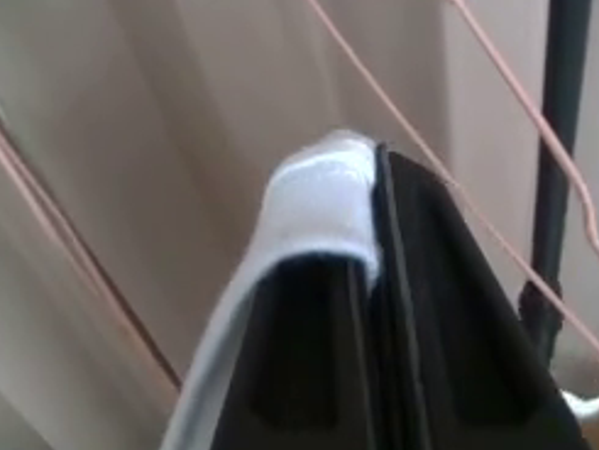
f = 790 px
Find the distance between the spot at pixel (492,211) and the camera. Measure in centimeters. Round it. 92cm
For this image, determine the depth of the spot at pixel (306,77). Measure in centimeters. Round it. 73cm
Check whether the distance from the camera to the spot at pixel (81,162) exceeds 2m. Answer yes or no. No
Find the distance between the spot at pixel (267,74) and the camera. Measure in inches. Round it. 28in
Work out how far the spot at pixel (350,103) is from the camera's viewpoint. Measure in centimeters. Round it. 76cm
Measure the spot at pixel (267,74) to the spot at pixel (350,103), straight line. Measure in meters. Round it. 0.09m
